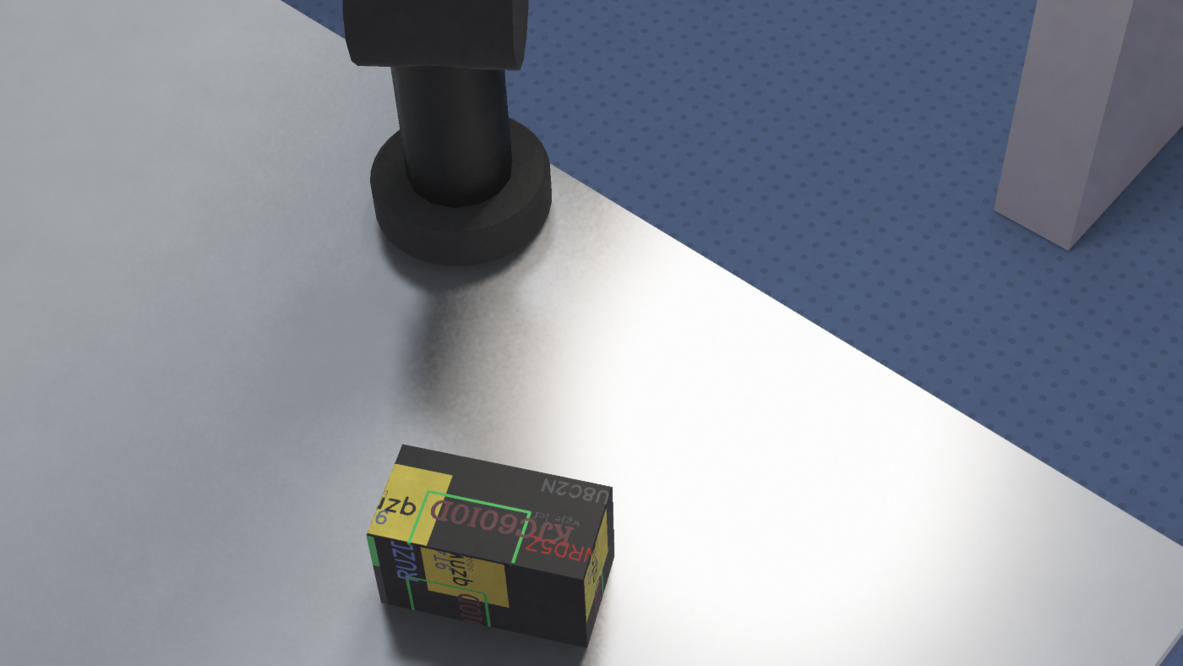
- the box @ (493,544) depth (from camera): 106.9 cm.
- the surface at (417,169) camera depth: 127.9 cm.
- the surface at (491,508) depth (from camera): 108.5 cm.
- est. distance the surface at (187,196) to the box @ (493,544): 43.2 cm.
